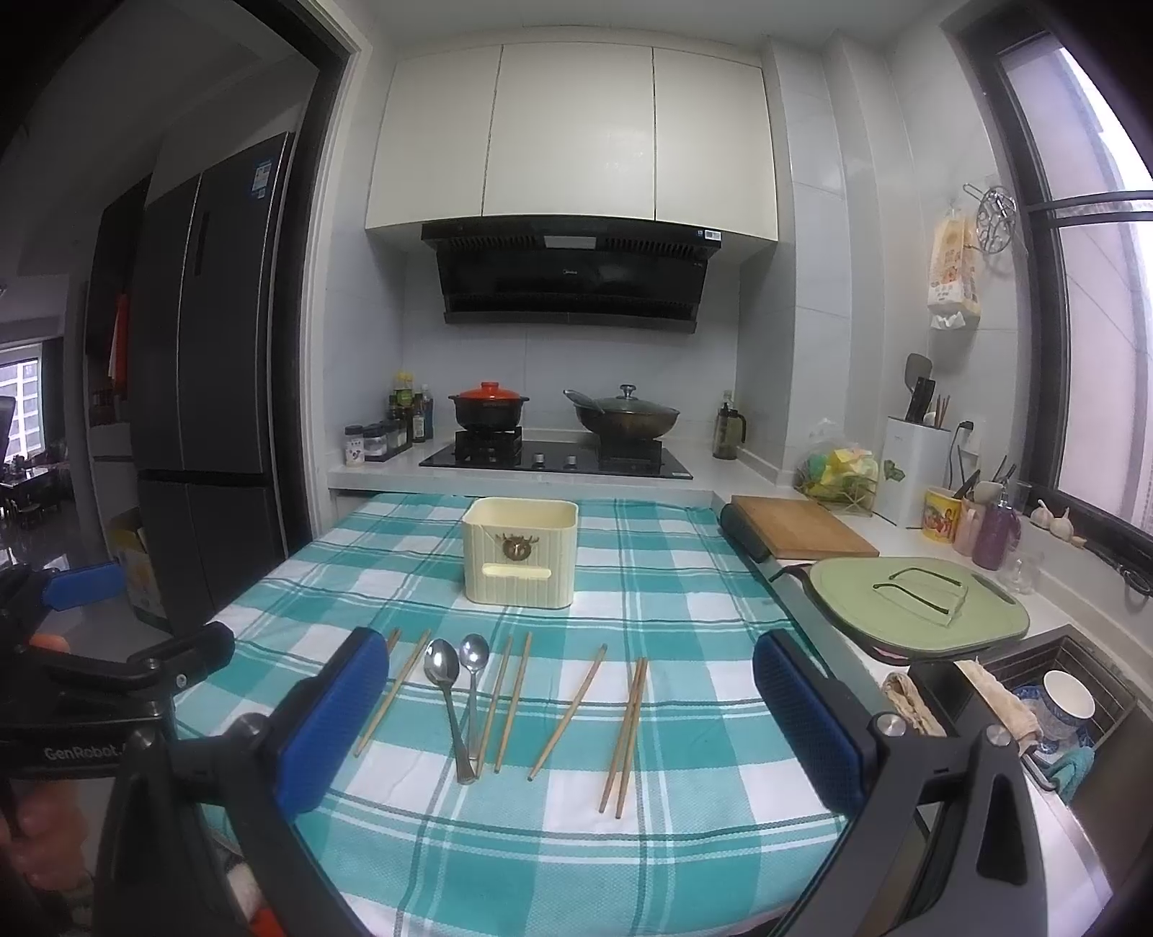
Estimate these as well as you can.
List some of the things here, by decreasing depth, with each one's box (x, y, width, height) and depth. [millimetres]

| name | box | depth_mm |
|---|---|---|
| black range hood | [422, 216, 299, 117] | 1296 |
| black pot with red lid | [450, 381, 79, 51] | 1278 |
| cream utensil box | [873, 417, 78, 111] | 787 |
| wooden cutting board | [732, 496, 146, 64] | 752 |
| cream utensil box | [462, 497, 117, 111] | 603 |
| metal spoon | [459, 634, 31, 124] | 490 |
| metal spoon | [424, 639, 53, 145] | 466 |

